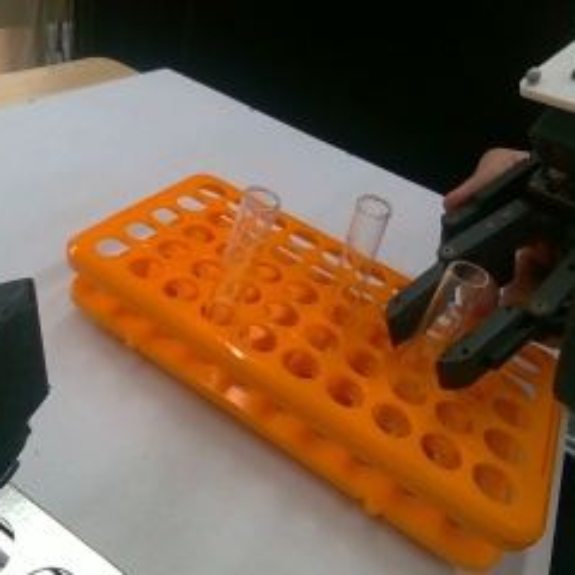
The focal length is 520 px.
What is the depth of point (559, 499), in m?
0.273
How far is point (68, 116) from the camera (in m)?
0.473
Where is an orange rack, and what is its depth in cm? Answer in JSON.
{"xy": [439, 456], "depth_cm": 21.9}
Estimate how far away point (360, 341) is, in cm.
25.2
